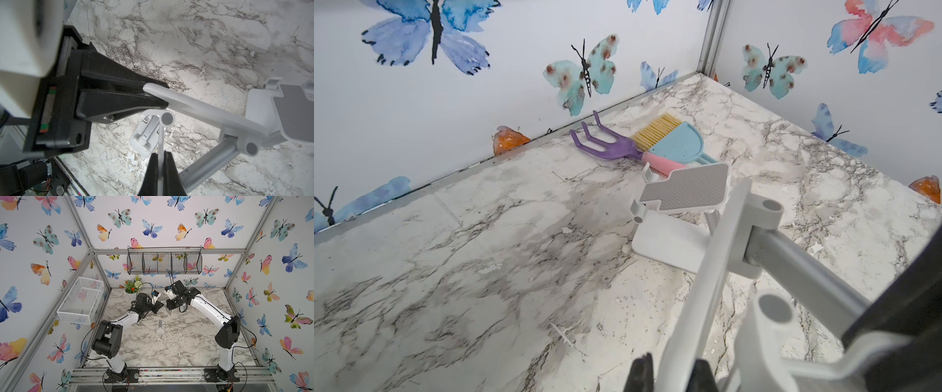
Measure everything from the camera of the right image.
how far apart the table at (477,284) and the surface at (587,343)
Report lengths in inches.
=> 4.8 in
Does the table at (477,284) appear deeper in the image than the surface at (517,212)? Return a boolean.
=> False
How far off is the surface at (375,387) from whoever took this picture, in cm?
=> 23.0 cm
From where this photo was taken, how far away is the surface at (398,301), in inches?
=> 10.8 in
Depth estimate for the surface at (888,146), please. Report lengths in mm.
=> 516 mm
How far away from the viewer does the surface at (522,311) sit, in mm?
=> 274 mm
